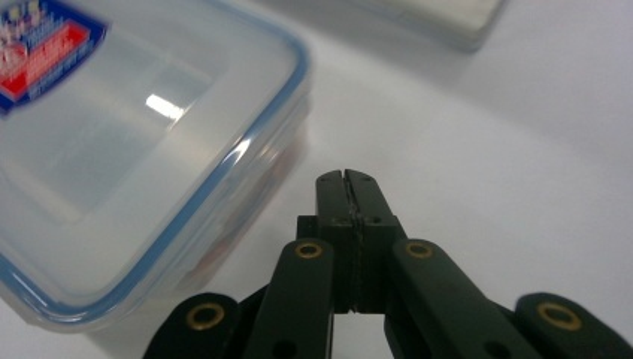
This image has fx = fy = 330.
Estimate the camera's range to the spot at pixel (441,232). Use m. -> 0.165 m
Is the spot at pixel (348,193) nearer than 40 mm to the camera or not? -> no
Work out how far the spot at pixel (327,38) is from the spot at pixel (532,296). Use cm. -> 19.8 cm
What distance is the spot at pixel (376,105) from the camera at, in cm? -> 19.6 cm
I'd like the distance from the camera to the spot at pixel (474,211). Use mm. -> 169 mm
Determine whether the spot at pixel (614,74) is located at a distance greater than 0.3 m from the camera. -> no
